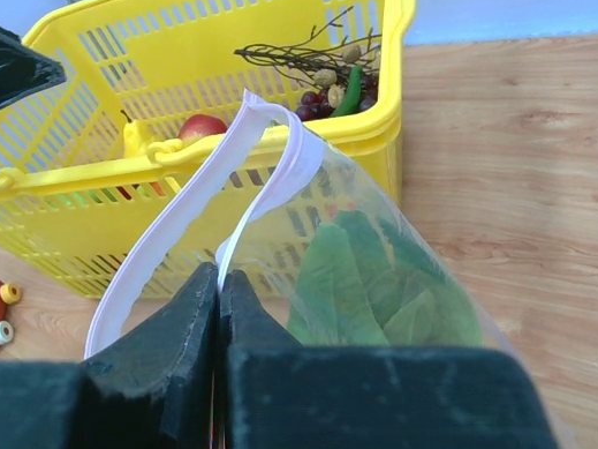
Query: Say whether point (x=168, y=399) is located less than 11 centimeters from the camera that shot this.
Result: Yes
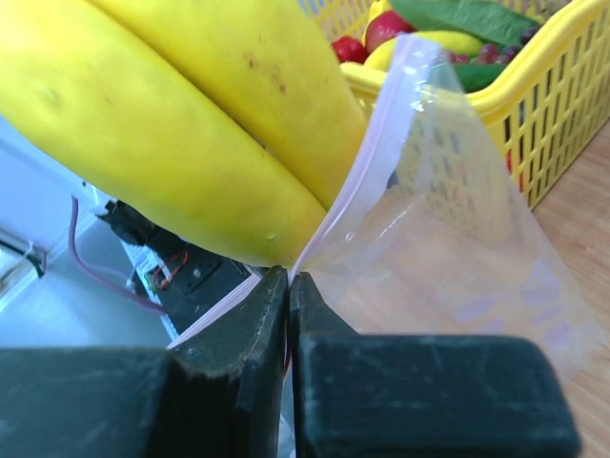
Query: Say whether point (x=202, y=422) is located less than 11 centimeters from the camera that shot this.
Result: Yes
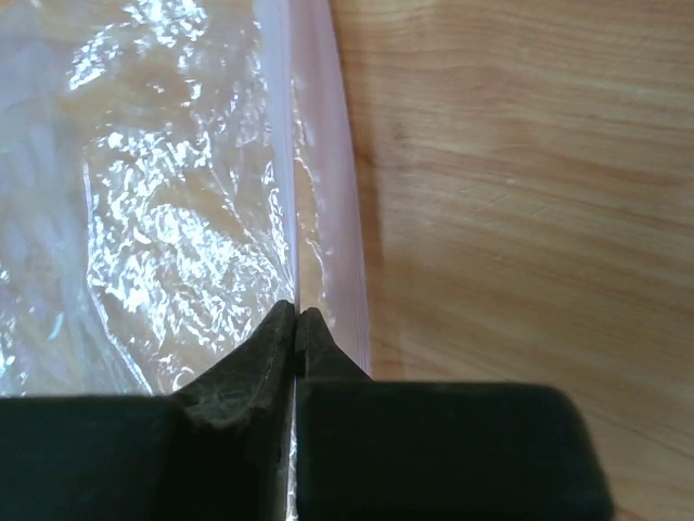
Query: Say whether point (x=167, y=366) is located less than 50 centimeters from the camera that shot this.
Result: Yes
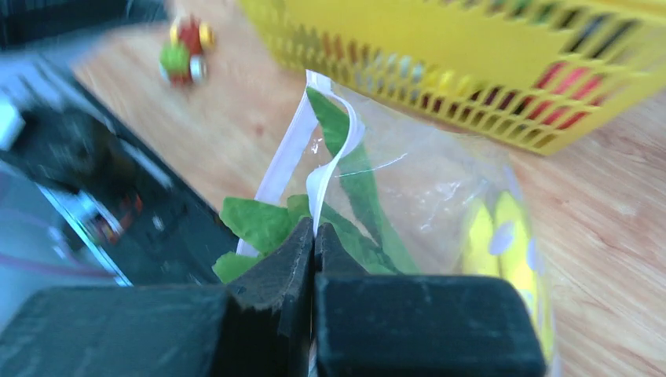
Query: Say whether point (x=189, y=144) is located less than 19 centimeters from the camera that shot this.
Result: No
